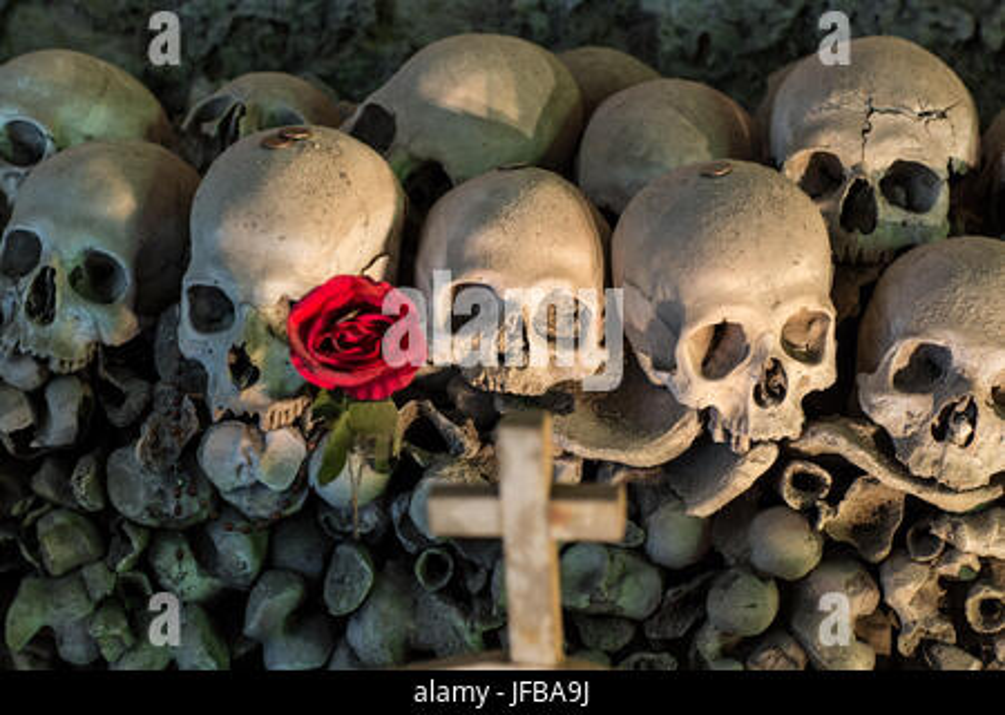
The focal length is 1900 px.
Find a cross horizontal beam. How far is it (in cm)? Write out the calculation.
Location: (561, 512)
Opposite edges: (429, 510), (624, 512)
Size in pixels = √((624 − 429)² + (512 − 510)²) = 195 px
Real size ≈ 10.4 cm
Depth = focal length × real size ÷ size in pixels = 1900 × 10.4 ÷ 195 = 101.3 cm
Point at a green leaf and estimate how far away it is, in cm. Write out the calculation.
Location: (360, 436)
Opposite edges: (318, 474), (396, 414)
Size in pixels = √((396 − 318)² + (474 − 414)²) = 98 px
Real size ≈ 6.7 cm
Depth = focal length × real size ÷ size in pixels = 1900 × 6.7 ÷ 98 = 129.9 cm
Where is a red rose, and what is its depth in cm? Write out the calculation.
Location: (356, 338)
Opposite edges: (289, 318), (425, 358)
Size in pixels = √((425 − 289)² + (358 − 318)²) = 142 px
Real size ≈ 8.9 cm
Depth = focal length × real size ÷ size in pixels = 1900 × 8.9 ÷ 142 = 119.1 cm
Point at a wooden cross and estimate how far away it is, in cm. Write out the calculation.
Location: (530, 532)
Opposite edges: (521, 414), (539, 666)
Size in pixels = √((539 − 521)² + (666 − 414)²) = 253 px
Real size ≈ 13.7 cm
Depth = focal length × real size ÷ size in pixels = 1900 × 13.7 ÷ 253 = 102.9 cm
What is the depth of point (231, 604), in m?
1.426
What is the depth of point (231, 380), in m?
1.299
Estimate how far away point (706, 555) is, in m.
1.350
